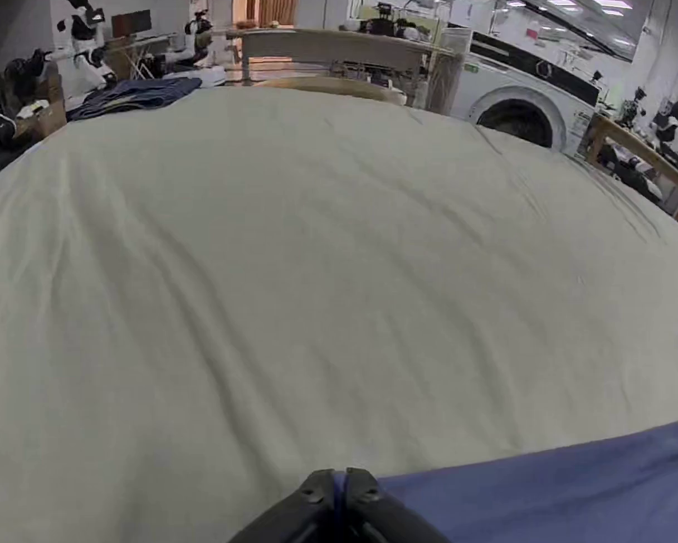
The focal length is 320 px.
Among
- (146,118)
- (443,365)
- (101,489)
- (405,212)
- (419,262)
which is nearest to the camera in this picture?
(101,489)

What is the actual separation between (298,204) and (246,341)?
0.16 m

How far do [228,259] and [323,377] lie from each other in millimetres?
117

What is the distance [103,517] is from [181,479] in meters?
0.05

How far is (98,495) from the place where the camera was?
9.9 centimetres

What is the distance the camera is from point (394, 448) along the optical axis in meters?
0.14

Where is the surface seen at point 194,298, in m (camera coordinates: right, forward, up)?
(-0.096, 0.198, -0.015)

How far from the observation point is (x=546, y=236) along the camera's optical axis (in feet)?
1.09

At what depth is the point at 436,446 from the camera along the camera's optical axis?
145mm

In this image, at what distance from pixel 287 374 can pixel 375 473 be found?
0.235 feet

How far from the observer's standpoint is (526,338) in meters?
0.21

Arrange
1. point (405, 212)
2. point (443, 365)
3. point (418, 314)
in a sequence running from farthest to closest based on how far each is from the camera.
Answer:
1. point (405, 212)
2. point (418, 314)
3. point (443, 365)

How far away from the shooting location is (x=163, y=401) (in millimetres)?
144

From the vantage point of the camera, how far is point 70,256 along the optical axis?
8.47 inches

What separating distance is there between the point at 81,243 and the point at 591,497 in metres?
0.42

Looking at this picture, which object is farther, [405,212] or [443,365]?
[405,212]

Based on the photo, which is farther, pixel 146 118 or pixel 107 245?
pixel 146 118

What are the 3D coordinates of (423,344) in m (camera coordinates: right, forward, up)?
(0.054, 0.194, -0.046)

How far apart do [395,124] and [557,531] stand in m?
0.62

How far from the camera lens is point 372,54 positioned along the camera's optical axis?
1.09 m

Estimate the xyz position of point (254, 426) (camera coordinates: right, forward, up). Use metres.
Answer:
(-0.043, 0.142, -0.077)

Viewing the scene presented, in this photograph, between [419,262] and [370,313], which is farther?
[419,262]

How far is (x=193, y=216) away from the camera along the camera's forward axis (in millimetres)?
266
